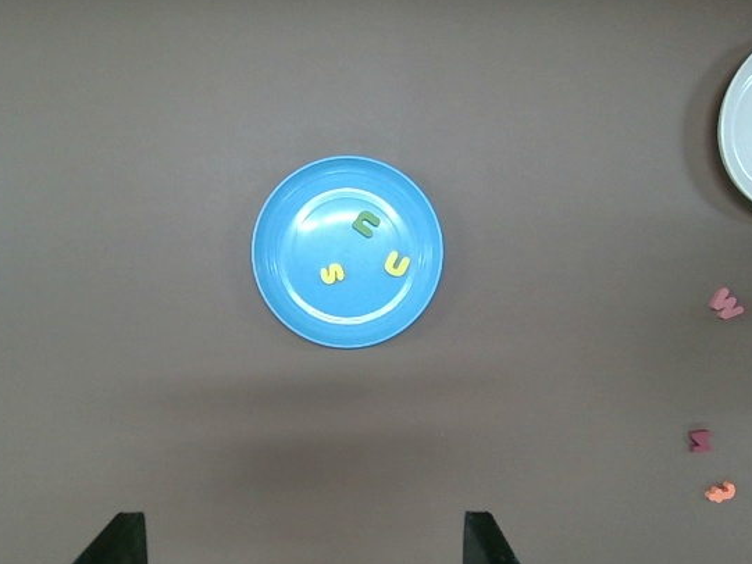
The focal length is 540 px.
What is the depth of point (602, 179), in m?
0.57
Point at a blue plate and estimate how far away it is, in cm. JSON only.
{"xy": [346, 236], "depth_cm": 57.3}
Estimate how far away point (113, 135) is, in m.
0.56
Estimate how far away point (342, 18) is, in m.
0.55
